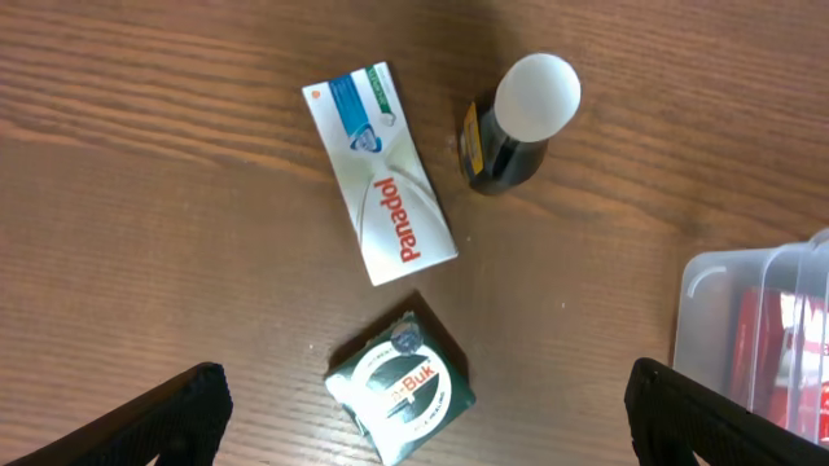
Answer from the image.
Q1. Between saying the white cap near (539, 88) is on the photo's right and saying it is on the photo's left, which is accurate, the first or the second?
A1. the first

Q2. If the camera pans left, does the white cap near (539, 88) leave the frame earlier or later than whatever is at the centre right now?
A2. earlier

